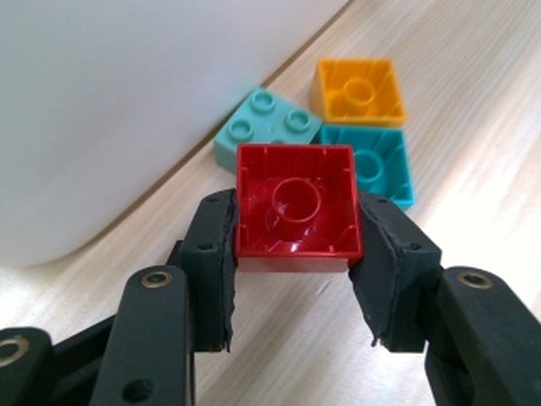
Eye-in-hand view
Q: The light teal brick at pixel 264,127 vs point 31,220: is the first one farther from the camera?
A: Yes.
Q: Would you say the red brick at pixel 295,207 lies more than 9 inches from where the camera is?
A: No.
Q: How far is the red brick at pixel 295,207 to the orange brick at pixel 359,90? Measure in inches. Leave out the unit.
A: 3.1
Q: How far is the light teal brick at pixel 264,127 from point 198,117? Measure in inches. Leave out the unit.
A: 1.0
